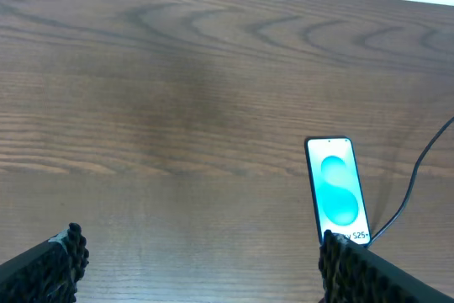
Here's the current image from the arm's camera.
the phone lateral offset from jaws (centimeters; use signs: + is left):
-19.0
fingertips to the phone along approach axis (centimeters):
27.1
